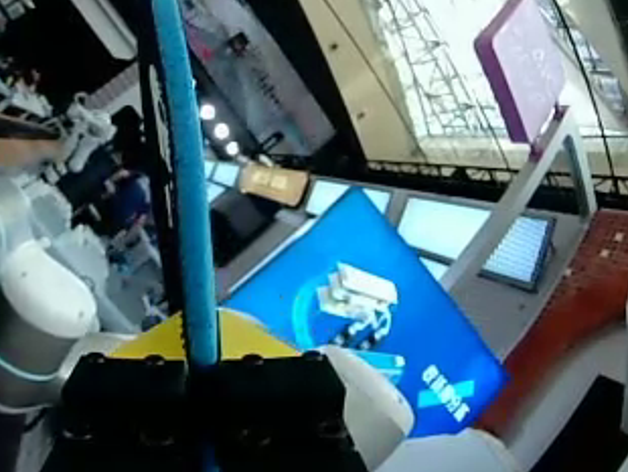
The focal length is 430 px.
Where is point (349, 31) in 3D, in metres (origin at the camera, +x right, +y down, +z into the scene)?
(0.658, -3.090, 6.092)

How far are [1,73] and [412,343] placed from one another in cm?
406.0

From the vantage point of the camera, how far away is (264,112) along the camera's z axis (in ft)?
21.423

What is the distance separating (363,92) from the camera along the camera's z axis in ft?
21.149

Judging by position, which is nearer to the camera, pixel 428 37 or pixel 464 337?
pixel 464 337

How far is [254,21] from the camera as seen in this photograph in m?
6.180

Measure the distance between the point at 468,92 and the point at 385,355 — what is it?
474.9 centimetres

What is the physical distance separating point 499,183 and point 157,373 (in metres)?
4.937

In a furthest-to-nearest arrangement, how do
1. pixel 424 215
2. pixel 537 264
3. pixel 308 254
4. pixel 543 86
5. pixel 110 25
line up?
pixel 110 25 > pixel 424 215 > pixel 537 264 > pixel 543 86 > pixel 308 254

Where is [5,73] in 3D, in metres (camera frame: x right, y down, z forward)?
(-2.933, -1.477, 3.103)

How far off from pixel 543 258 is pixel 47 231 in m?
2.835

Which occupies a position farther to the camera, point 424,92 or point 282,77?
point 282,77

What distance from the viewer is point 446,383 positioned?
4.863 feet

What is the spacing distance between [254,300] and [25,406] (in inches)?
40.58

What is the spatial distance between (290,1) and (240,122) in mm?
2156

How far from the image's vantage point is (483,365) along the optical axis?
150.4 centimetres

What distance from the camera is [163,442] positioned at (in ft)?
0.242

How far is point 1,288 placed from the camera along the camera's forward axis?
321 mm

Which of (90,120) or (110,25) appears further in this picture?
(110,25)

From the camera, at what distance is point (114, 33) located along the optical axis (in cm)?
536.1

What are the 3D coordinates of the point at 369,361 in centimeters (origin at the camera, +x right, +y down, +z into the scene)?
(20.5, 43.6, 144.1)

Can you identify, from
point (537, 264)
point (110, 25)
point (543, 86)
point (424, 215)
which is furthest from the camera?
point (110, 25)

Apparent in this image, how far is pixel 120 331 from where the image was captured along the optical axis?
184.3cm
